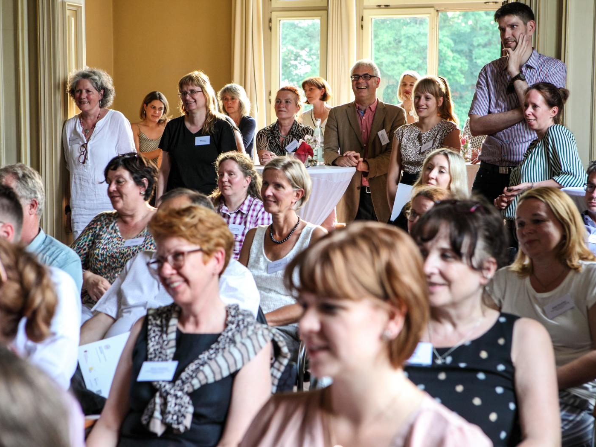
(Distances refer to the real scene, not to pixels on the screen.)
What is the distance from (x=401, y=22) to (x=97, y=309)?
281 inches

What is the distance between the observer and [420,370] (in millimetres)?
1642

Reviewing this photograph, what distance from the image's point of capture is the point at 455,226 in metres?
1.68

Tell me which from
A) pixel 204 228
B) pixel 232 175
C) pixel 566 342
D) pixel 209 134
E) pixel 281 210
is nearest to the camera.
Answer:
pixel 204 228

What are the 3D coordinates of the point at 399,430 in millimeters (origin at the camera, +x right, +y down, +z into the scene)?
(174, 356, 1047)

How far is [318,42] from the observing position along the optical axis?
8745 mm

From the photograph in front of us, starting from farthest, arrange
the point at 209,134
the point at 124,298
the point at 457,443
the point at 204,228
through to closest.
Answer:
the point at 209,134, the point at 124,298, the point at 204,228, the point at 457,443

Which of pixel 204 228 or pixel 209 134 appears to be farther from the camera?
pixel 209 134

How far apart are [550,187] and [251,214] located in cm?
204

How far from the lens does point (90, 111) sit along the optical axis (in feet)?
16.9

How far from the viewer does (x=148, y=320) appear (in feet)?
5.73

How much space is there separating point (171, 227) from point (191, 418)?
0.52 meters

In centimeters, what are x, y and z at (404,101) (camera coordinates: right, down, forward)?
(118, -136, 677)

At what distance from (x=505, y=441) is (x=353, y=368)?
0.73 meters

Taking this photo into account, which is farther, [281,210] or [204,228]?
[281,210]

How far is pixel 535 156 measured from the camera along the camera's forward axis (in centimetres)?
344

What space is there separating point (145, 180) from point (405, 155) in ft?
7.07

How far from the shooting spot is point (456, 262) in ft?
5.45

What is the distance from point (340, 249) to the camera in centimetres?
103

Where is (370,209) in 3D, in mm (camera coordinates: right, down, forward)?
(646, -127, 5432)

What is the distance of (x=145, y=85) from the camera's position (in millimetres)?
9012

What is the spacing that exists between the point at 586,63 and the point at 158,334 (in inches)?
147
